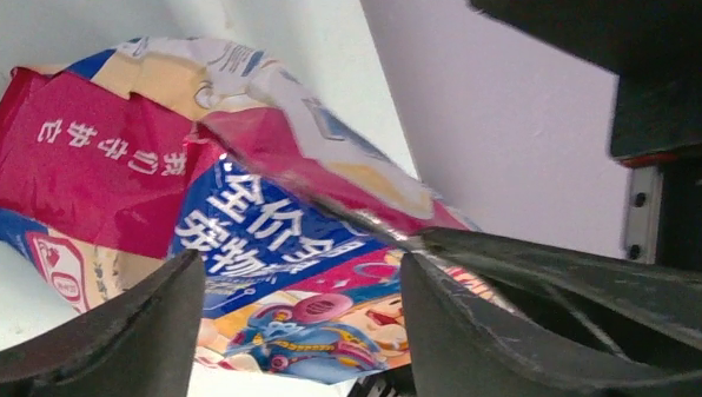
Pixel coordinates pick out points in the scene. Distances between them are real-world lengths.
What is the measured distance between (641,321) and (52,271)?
0.29 m

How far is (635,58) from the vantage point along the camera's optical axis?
0.659ft

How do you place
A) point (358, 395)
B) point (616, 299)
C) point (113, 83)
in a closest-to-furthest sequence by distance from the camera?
point (616, 299) → point (113, 83) → point (358, 395)

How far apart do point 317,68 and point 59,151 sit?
0.37 meters

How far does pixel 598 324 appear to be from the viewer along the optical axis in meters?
0.15

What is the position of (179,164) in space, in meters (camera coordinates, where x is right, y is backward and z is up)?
(-0.094, -0.270, 0.019)

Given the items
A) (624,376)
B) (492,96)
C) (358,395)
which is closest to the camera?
(624,376)

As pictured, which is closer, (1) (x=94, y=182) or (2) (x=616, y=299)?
(2) (x=616, y=299)

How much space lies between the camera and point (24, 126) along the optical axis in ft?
0.92

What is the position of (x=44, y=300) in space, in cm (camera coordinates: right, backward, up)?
(-20.5, -32.0, -6.9)

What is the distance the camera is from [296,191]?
0.16 m

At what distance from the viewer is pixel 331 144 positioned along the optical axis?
7.13 inches

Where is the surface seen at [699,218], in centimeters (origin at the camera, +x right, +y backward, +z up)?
(12.2, -18.8, -0.7)

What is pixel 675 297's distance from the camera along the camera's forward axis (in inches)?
5.35

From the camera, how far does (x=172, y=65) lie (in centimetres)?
27.5

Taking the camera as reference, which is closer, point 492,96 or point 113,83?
point 113,83

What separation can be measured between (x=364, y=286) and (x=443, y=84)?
562mm

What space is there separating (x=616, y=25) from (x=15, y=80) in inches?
12.77

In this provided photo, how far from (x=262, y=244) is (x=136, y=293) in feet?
0.36

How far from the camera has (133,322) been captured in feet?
0.30

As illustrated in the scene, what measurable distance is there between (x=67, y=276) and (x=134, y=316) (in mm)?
223

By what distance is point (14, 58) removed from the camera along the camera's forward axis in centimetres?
31.2

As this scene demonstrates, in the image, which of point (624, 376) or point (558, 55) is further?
point (558, 55)
